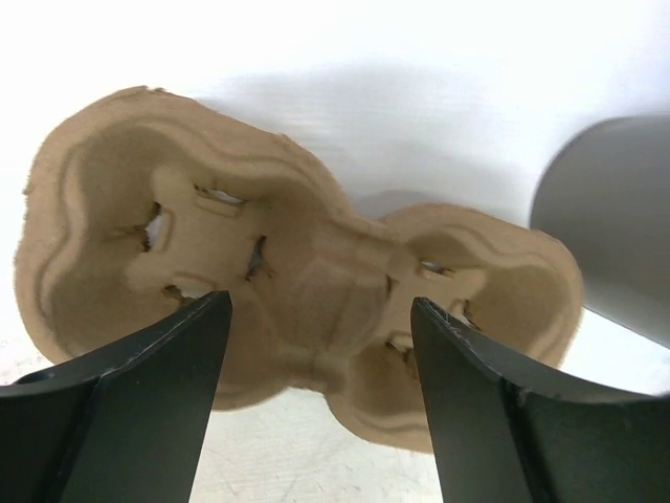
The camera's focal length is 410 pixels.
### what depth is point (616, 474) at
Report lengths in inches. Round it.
2

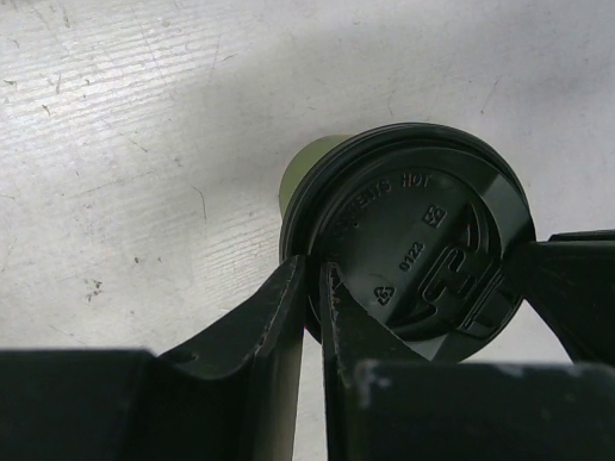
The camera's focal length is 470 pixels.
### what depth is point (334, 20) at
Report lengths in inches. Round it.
9

